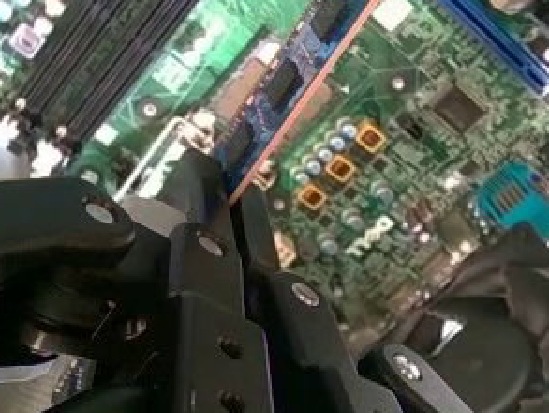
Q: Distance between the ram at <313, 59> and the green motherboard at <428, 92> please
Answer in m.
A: 0.197 metres.
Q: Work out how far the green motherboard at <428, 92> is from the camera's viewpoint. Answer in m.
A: 0.330 metres.
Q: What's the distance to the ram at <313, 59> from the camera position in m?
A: 0.143 metres.
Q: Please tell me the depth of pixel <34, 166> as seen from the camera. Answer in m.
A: 0.304 metres.
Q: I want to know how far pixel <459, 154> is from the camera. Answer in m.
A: 0.348 metres.
